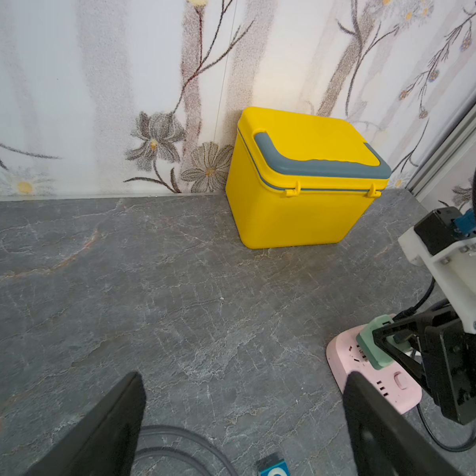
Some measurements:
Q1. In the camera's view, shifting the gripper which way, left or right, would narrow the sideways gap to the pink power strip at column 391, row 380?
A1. Right.

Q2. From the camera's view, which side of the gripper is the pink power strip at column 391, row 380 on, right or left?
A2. Right.

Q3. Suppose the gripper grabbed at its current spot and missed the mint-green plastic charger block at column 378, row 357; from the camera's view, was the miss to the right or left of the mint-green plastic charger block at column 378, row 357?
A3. Left.

